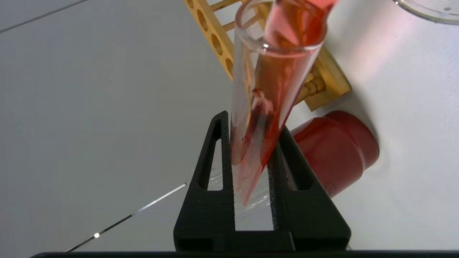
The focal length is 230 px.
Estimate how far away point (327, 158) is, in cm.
21.3
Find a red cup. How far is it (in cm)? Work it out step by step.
Location: (335, 140)
Edge pixels: (321, 117), (358, 179)
Apparent size = sqrt((358 - 321)^2 + (179 - 117)^2) = 72 px
Physical size ≈ 7.1 cm
Depth = focal length * physical size / apparent size = 230 * 7.1 / 72 = 22.7 cm
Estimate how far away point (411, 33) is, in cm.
15.0
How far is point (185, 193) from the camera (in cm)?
40.4
